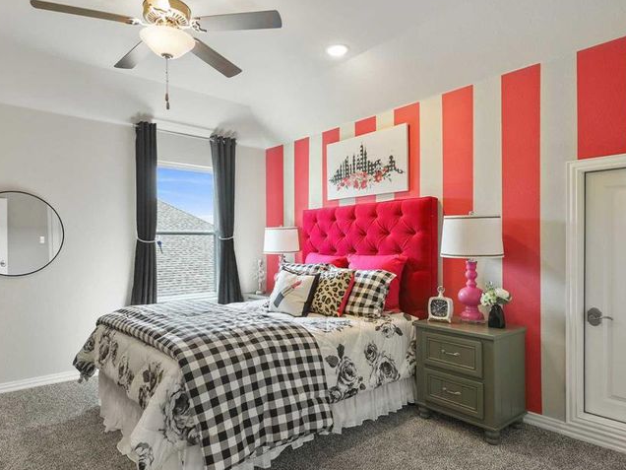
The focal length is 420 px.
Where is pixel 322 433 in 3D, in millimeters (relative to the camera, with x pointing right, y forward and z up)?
(50, 2421, -1140)

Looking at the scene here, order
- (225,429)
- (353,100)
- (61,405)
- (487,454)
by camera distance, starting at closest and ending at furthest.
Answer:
(225,429), (487,454), (61,405), (353,100)

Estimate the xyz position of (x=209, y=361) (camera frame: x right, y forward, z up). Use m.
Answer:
(-0.53, 2.11, -0.64)

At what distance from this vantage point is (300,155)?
497cm

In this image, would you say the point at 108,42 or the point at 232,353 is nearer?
the point at 232,353

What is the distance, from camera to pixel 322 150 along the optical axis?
4707 millimetres

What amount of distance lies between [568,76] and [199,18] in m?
2.44

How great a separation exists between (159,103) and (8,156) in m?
1.46

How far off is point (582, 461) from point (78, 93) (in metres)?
4.74

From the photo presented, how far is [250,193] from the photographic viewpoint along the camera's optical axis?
209 inches

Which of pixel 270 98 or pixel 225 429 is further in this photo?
pixel 270 98

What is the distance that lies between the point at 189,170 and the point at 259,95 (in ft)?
4.09

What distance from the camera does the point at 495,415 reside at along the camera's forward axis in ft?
9.01

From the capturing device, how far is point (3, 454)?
2.43 metres

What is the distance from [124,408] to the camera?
2.75 m

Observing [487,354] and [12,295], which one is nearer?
[487,354]

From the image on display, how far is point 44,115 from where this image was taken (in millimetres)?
3785

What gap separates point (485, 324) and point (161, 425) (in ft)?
7.53

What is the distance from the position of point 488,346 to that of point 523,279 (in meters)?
0.64

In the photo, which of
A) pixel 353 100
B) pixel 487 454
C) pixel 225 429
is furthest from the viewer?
pixel 353 100

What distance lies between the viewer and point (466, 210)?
3.45 meters

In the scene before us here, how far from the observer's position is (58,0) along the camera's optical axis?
265 cm

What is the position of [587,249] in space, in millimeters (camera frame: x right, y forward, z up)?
(1809, 2897, -98)
